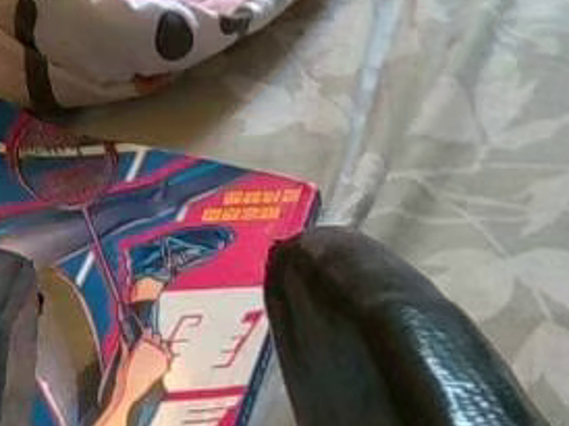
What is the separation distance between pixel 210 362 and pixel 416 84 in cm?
17.0

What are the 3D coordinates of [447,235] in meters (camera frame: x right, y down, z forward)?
(0.059, 0.009, 0.323)

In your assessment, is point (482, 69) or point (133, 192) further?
point (482, 69)

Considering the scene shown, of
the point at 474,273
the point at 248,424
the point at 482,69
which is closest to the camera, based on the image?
the point at 248,424

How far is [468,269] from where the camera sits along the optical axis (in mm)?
313

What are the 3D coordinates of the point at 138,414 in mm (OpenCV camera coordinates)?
(-46, 63, 255)

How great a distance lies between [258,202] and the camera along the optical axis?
0.320 m

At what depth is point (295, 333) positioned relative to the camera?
95 millimetres

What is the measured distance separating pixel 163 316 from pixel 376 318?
21.6cm

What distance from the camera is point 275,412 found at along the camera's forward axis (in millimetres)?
267

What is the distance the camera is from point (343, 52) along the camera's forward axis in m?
0.390

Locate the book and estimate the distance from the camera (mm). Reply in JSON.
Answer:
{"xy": [92, 406], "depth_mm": 257}

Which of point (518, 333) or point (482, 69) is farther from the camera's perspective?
point (482, 69)

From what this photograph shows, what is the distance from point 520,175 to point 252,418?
152mm

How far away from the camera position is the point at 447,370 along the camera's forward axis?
6.7cm

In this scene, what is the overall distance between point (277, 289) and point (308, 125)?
25.6 centimetres

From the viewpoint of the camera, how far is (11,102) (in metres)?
0.342

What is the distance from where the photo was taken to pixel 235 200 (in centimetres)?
32.0
